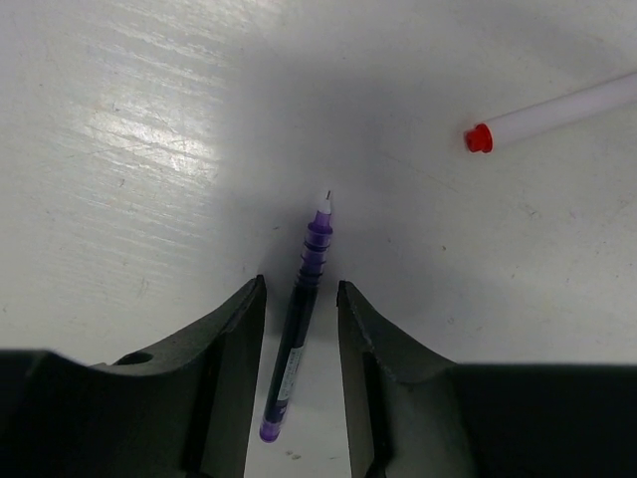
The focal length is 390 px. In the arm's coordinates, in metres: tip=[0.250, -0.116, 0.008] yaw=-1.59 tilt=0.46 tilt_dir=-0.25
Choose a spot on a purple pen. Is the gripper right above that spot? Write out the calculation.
Purple pen: at (319, 231)
Going straight down, the gripper lands at: (301, 287)
Offset right in the image ≈ 0.007 m
Offset up in the image ≈ 0.023 m
Image right, in the arm's axes = (cos(yaw), sin(yaw)) = (cos(-1.59), sin(-1.59)) = (-0.019, -1.000)
Image up, in the arm's axes = (-sin(yaw), cos(yaw)) = (1.000, -0.019)
Move = offset right · image right + offset up · image up = 0.007 · (-0.019, -1.000) + 0.023 · (1.000, -0.019) = (0.023, -0.007) m
Target = tip + move = (0.250, -0.116) + (0.023, -0.007) = (0.273, -0.123) m
Distance to move = √(0.023² + (-0.007)²) = 0.024 m
Lined up (within 0.02 m)? 0.024 ≥ 0.02, so no
